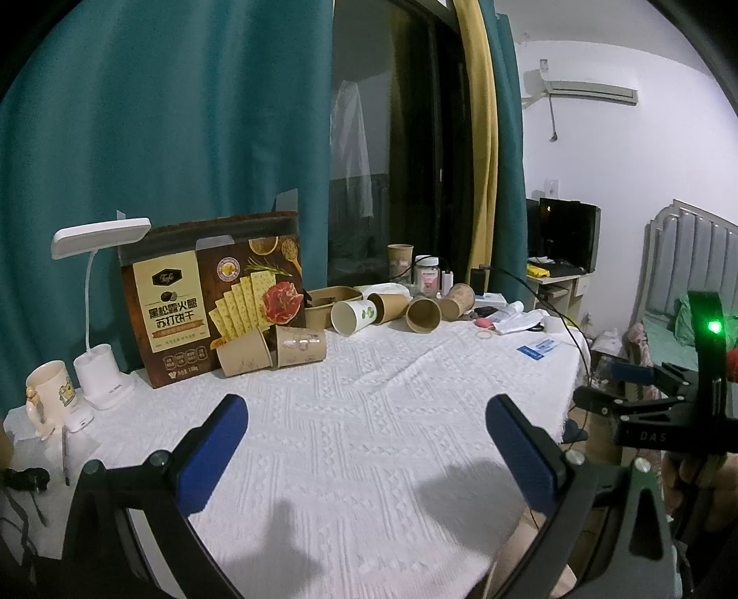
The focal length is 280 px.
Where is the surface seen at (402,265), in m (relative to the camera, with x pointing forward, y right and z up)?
(0.795, 0.107, 0.139)

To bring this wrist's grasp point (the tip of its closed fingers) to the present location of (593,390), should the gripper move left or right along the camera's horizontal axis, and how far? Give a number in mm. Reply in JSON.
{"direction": "right", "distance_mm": 184}

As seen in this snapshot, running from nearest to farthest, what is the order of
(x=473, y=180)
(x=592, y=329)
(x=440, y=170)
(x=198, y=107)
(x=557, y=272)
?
(x=198, y=107), (x=473, y=180), (x=440, y=170), (x=557, y=272), (x=592, y=329)

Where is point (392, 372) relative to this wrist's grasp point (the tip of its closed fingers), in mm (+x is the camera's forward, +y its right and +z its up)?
(333, 45, -62)

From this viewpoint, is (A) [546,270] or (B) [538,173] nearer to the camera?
(A) [546,270]

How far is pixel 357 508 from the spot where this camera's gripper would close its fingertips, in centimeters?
18.0

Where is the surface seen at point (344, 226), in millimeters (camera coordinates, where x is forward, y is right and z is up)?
(1510, -113, 486)

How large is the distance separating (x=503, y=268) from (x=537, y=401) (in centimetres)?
92.1

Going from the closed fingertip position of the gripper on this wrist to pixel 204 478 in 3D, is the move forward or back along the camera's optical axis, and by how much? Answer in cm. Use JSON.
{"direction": "back", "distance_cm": 6.1}

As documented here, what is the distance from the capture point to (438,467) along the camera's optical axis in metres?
0.273

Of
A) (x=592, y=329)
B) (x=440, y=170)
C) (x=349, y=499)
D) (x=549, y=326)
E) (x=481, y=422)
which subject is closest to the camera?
(x=349, y=499)

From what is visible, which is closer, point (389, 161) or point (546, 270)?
point (546, 270)

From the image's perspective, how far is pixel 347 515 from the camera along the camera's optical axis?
218 mm

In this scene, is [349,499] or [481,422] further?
[481,422]

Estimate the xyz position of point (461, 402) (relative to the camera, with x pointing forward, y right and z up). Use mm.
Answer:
(377, 137, -127)

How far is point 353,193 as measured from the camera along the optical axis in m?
1.492

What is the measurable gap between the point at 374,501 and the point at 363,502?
0.011 metres

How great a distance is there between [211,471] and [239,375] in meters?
0.409

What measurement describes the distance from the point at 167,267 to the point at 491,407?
45.7 centimetres

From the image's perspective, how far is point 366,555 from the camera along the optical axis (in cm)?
17.6

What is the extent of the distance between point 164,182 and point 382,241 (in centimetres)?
118.0

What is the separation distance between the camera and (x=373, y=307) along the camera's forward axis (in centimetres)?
62.3

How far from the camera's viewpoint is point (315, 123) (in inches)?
19.68

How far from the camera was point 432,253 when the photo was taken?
1.300 metres

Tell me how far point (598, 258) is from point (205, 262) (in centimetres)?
231.7

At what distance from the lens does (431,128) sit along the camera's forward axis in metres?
1.099

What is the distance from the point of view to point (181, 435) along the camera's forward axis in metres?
0.294
